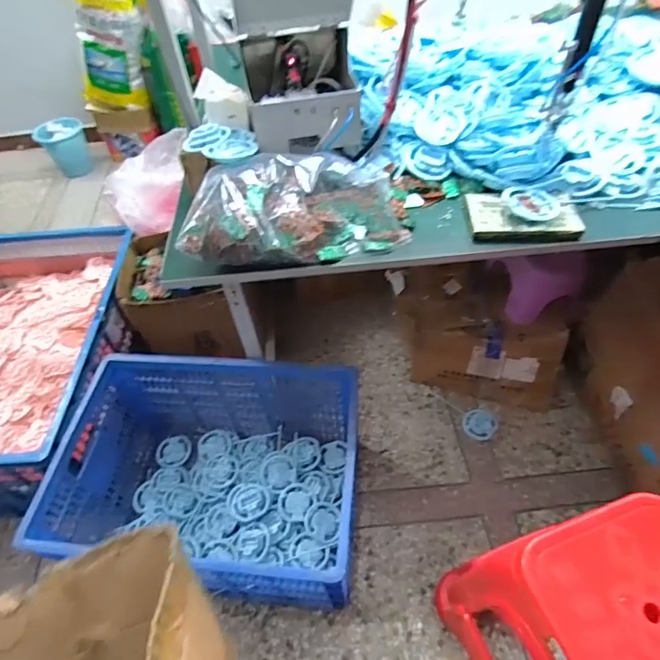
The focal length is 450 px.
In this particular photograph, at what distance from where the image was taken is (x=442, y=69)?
1.098 metres

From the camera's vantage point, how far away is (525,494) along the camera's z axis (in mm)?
1318

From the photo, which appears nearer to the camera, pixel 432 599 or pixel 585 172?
pixel 585 172

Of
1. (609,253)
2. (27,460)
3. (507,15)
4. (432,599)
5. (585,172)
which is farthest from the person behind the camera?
(507,15)

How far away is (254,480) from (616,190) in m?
1.146

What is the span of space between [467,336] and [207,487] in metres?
0.923

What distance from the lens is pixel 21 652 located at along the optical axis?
591 mm

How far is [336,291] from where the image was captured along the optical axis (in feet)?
6.310

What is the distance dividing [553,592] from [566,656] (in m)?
0.082

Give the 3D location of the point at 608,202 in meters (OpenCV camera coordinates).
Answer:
(0.579, -0.265, 0.937)

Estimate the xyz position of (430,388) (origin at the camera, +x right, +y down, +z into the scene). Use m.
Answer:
(0.350, 0.204, 1.575)

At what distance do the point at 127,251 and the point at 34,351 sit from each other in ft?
1.396

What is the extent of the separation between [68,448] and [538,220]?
113.7cm

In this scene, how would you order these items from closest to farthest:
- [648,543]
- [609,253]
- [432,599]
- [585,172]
[648,543] → [585,172] → [432,599] → [609,253]

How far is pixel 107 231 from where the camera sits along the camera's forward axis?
1.835 meters

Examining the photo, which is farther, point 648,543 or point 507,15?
point 507,15

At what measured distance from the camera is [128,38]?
86.30 inches

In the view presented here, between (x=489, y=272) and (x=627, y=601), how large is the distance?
101.2 cm

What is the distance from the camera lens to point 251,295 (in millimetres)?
1475

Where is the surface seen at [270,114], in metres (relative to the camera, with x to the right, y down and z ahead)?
(-0.118, -0.426, 0.890)

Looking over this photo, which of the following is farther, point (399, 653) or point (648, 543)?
point (399, 653)

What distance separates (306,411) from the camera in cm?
141.6

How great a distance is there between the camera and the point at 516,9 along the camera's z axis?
1506 millimetres
